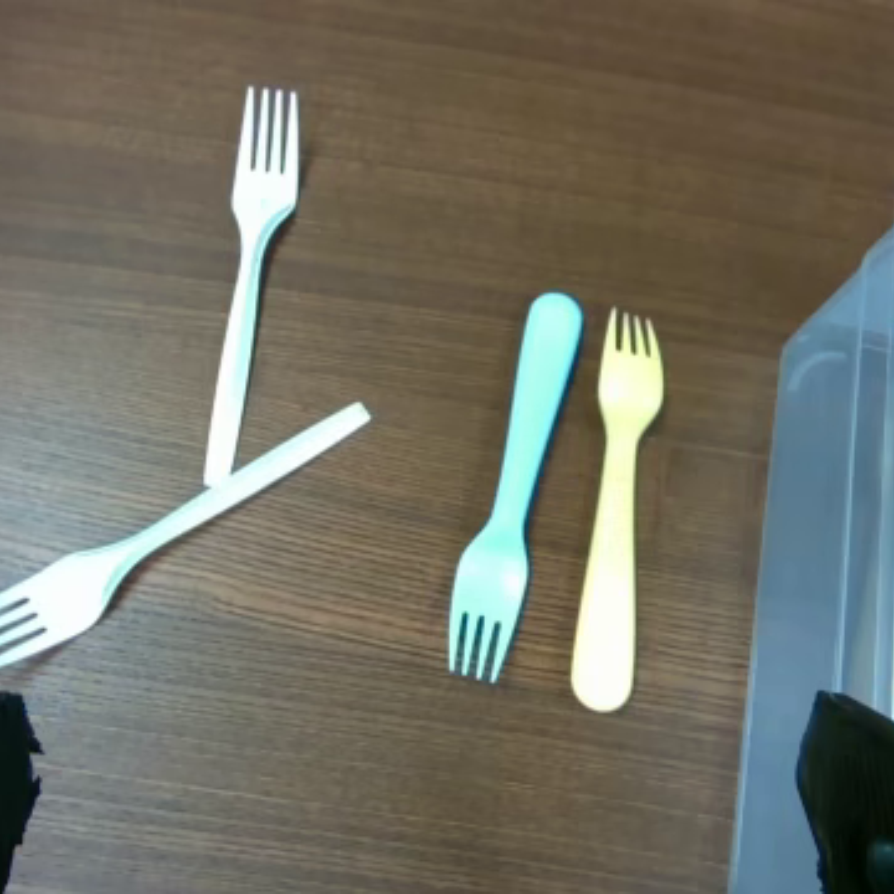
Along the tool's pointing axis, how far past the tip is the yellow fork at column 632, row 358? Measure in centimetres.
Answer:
23.6
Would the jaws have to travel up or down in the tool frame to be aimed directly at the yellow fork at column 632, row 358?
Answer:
down
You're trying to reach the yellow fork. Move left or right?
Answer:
right
